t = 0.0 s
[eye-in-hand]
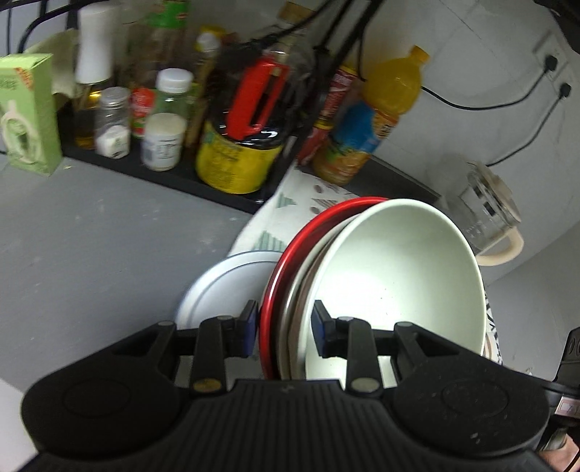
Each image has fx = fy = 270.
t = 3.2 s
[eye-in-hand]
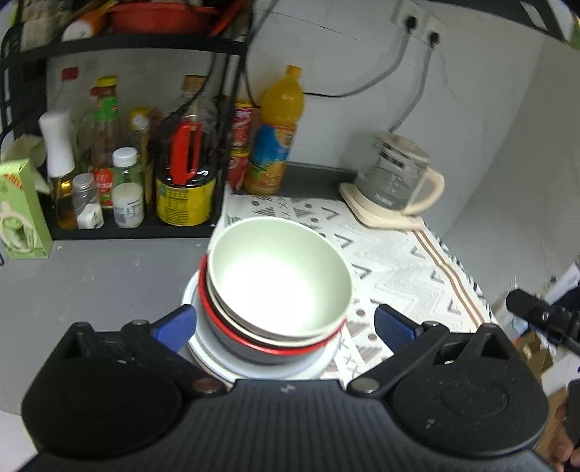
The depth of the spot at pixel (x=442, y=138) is 76.3 cm.
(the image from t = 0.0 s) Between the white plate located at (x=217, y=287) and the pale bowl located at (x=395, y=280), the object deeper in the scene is the white plate.
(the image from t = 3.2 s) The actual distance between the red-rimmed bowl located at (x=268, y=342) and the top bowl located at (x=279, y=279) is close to 11.5 cm.
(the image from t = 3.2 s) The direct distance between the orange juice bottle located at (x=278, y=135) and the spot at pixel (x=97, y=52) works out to 41.8 cm.
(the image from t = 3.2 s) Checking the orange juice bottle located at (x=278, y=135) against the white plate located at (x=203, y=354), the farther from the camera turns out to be the orange juice bottle.
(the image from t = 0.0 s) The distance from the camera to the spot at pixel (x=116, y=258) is 26.2 cm.
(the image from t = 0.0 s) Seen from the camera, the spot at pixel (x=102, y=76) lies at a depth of 23.0 cm.
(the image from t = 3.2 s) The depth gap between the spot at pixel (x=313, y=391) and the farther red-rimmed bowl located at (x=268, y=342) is 17.2 cm.
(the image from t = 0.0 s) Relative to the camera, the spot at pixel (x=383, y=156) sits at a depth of 53.6 cm.
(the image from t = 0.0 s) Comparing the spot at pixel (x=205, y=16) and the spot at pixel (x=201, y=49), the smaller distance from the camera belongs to the spot at pixel (x=201, y=49).
